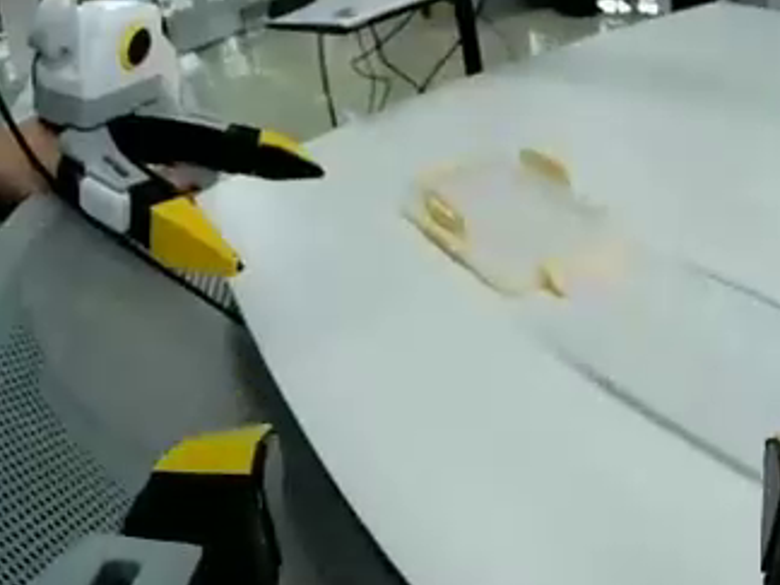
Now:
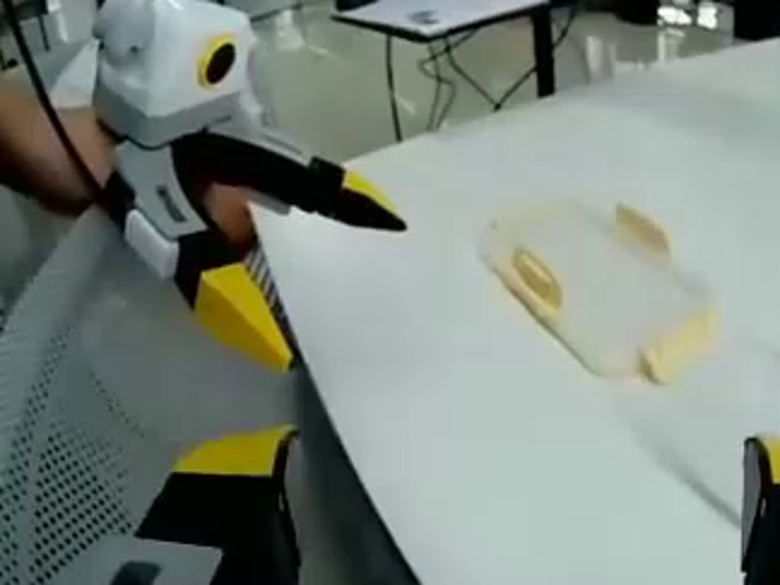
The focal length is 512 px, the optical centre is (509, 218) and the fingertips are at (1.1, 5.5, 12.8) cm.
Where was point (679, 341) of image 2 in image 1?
[581, 258]
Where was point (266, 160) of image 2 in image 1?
[189, 132]
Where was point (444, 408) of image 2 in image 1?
[363, 338]
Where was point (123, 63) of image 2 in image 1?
[57, 62]
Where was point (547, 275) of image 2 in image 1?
[453, 213]
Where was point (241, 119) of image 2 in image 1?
[165, 101]
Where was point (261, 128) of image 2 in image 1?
[185, 109]
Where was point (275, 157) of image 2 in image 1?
[197, 128]
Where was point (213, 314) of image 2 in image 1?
[167, 240]
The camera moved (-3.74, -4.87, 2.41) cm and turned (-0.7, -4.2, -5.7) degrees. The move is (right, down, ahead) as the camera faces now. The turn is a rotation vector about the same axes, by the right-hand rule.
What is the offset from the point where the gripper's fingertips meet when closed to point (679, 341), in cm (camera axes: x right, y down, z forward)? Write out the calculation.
In image 1: (581, 258)
Lens distortion: too large to triangulate
Depth by eye ~ 30.4 cm
Right of the camera ~ 10.7 cm
Down from the camera ~ 7.8 cm
Offset = (right, down, depth) - fingertips = (10.7, 7.8, 30.4) - (1.1, 5.5, 12.8) = (9.6, 2.3, 17.6) cm
Would the fingertips close on that exact spot? no
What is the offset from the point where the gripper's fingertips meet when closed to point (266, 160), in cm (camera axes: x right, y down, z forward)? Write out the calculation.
In image 1: (189, 132)
Lens distortion: too large to triangulate
Depth by eye ~ 25.8 cm
Right of the camera ~ -13.4 cm
Down from the camera ~ -3.2 cm
Offset = (right, down, depth) - fingertips = (-13.4, -3.2, 25.8) - (1.1, 5.5, 12.8) = (-14.5, -8.7, 13.0) cm
Would the fingertips close on that exact spot? no
